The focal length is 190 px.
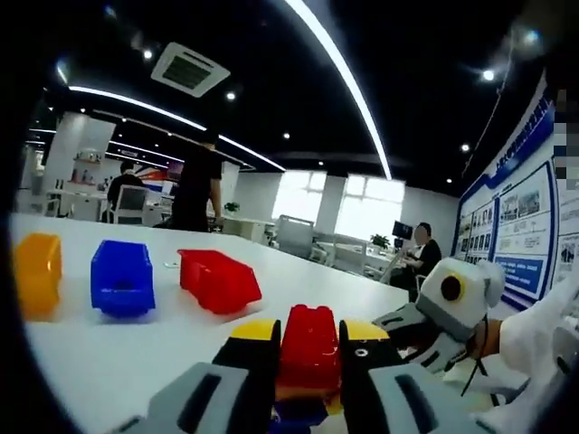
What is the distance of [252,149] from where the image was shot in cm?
449.4

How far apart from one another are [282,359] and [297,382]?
0.015 m

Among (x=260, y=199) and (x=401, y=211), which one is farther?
(x=260, y=199)

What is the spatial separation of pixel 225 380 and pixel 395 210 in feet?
16.271

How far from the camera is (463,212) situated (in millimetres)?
3015

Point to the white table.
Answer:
[136,362]

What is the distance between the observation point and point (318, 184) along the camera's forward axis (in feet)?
17.257

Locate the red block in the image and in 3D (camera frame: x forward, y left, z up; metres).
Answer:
[309,357], at (0.080, -0.003, -0.061)

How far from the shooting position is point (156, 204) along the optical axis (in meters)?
2.478

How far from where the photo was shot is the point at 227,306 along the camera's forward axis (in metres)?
0.304

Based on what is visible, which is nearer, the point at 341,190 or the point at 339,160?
the point at 339,160

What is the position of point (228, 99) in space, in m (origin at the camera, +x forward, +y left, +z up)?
(2.550, 1.296, 2.328)

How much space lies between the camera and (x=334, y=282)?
708 mm

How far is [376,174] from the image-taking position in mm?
4573

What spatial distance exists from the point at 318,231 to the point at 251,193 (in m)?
2.386

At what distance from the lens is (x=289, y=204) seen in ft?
17.850

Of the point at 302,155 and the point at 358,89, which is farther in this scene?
the point at 302,155

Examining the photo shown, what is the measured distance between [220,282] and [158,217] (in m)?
3.031

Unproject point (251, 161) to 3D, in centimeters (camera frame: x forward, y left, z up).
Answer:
(516.7, 148.1, 209.7)
